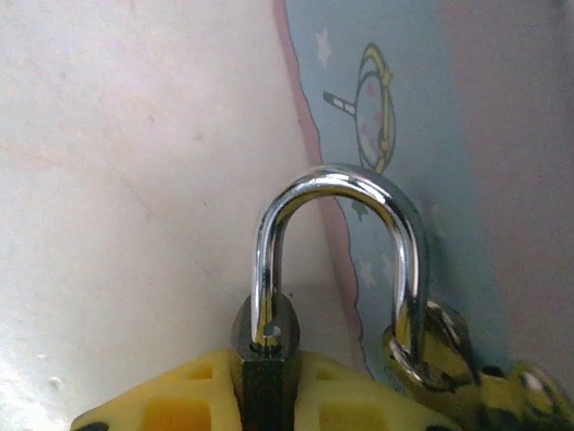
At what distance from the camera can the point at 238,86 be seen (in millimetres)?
101

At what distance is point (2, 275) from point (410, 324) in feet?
0.28

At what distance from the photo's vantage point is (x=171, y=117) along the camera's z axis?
9.7cm

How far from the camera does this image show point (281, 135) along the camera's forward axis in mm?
104

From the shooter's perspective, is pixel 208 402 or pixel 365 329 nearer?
pixel 208 402

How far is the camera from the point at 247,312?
0.09 meters

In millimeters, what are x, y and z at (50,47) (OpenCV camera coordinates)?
(-51, -37, 91)

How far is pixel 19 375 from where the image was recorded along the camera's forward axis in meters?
0.09

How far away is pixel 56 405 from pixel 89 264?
0.03m

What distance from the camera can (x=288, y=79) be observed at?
0.340 ft

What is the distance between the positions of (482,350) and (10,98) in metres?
0.10

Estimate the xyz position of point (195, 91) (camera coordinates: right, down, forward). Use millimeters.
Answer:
(-21, -29, 98)

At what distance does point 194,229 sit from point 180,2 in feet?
0.17

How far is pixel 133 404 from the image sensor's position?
0.07 metres

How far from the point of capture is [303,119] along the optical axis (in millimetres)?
104

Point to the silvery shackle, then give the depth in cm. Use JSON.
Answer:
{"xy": [339, 185], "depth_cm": 7.3}

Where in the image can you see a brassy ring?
[426, 349]
